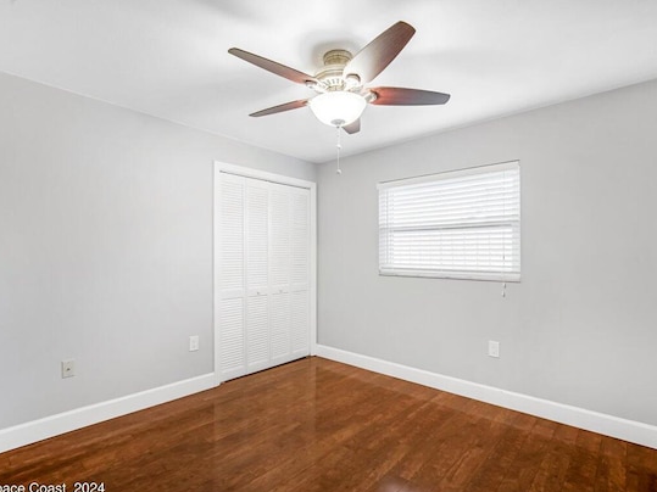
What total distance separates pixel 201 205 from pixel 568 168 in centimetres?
296

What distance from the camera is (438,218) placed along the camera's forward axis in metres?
3.32

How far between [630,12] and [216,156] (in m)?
2.97

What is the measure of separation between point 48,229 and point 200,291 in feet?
4.02

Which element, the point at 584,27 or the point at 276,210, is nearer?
the point at 584,27

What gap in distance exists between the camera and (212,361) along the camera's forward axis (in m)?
3.28

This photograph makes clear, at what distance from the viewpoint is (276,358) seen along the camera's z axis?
389 cm

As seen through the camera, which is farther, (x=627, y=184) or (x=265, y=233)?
(x=265, y=233)

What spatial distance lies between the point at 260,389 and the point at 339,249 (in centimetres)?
173

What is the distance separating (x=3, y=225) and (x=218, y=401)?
1.95 metres

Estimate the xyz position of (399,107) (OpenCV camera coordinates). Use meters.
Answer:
(0.53, -1.04, 2.72)

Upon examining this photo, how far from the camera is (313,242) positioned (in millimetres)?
4336

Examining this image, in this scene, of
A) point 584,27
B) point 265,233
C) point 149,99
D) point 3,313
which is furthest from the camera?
point 265,233

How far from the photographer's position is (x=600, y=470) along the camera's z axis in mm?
2019

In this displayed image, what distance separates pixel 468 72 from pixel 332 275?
101 inches

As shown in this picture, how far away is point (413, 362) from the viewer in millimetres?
3435

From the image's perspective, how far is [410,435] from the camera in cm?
241

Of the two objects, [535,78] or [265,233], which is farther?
[265,233]

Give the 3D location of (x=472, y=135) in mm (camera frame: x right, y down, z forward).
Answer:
(1236, -947, 3095)

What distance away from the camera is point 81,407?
2.47m

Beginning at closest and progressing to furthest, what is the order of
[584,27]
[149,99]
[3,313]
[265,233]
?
[584,27], [3,313], [149,99], [265,233]

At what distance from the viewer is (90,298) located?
2.54m

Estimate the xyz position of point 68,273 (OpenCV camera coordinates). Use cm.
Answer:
(-179, 19, 244)
